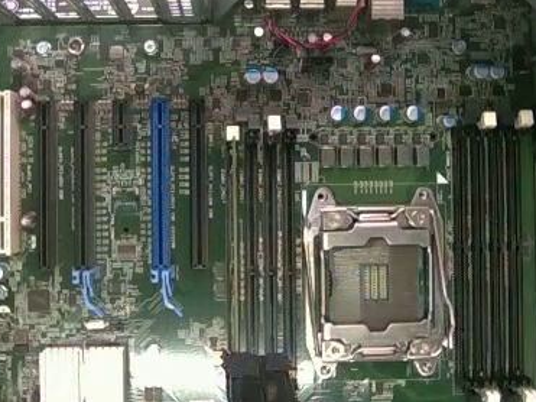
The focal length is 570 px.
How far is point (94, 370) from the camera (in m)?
0.302
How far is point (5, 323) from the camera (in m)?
0.309
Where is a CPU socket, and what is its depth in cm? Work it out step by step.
Pixel: (377, 275)
Edges: (377, 206), (379, 361)
Size in the image = √((379 − 377)² + (361 − 206)²) = 155 px
True size ≈ 8.4 cm
Depth = focal length × true size / size in the image = 570 × 8.4 / 155 = 30.9 cm
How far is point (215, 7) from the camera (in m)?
0.317
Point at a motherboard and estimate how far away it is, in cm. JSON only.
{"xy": [184, 197], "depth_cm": 31.3}
